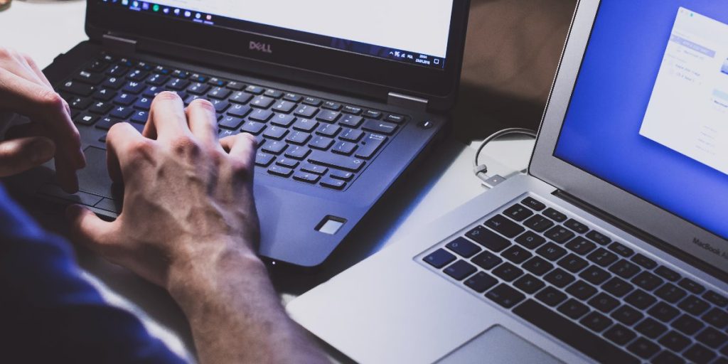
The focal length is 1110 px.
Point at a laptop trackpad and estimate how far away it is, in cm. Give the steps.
Pixel: (95, 173)
Endpoints: (92, 146), (99, 195)
Size in pixels = √((99 − 92)² + (195 − 146)²) = 49 px
Real size ≈ 3.7 cm
Distance = focal length × real size ÷ size in pixels = 1110 × 3.7 ÷ 49 = 83.8 cm
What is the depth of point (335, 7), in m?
0.92
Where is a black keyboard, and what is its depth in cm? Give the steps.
Pixel: (242, 110)
Endpoints: (61, 84), (382, 148)
Size in pixels = √((382 − 61)² + (148 − 84)²) = 327 px
Real size ≈ 26.7 cm
Distance = focal length × real size ÷ size in pixels = 1110 × 26.7 ÷ 327 = 90.6 cm
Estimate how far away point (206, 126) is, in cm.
82.4
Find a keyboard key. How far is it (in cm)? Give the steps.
Pixel: (337, 161)
Endpoints: (309, 157), (363, 166)
Size in pixels = √((363 − 309)² + (166 − 157)²) = 55 px
Real size ≈ 4.2 cm
Distance = focal length × real size ÷ size in pixels = 1110 × 4.2 ÷ 55 = 84.8 cm
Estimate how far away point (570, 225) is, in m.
0.80
